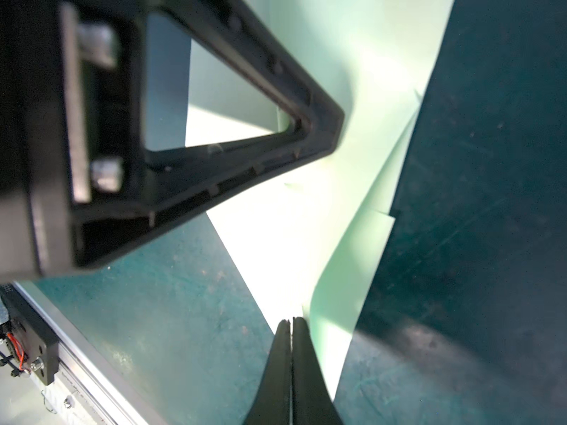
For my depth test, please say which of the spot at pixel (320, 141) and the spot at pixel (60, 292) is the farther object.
the spot at pixel (60, 292)
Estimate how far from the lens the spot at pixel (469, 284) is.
0.082 metres
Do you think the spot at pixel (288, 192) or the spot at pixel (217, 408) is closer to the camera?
the spot at pixel (288, 192)
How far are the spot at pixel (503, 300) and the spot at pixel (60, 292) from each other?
0.322 metres
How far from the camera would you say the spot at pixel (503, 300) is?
0.079 metres
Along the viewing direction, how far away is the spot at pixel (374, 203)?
0.089 metres
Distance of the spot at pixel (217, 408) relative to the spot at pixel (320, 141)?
0.176 metres
